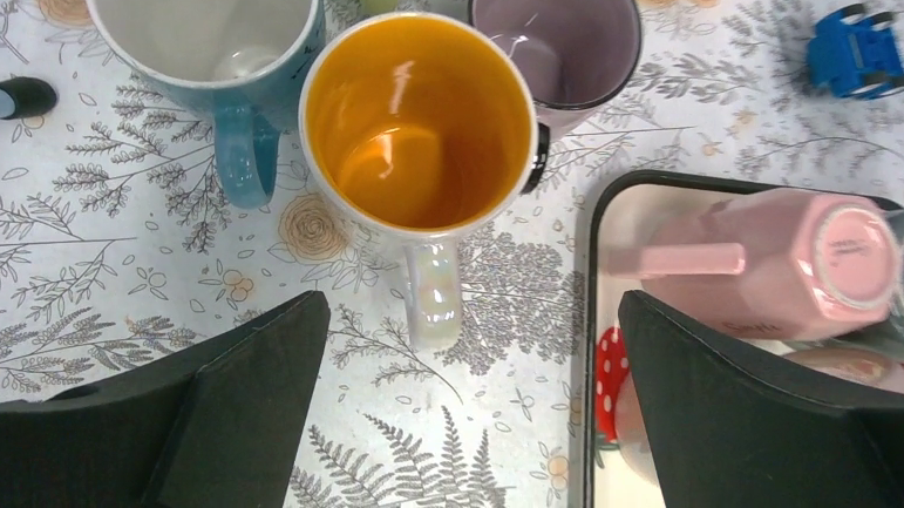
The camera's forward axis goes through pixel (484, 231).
Provide the 3D position vector of the pink mug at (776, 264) in the camera's frame, axes x right, y forward, z up, in centimetres.
Answer: 13.2, 22.6, -1.5
Position of the handle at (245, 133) w.r.t. the fingertips, camera axes x right, y forward, z up, in centimetres.
Answer: -9.4, 5.4, 5.9
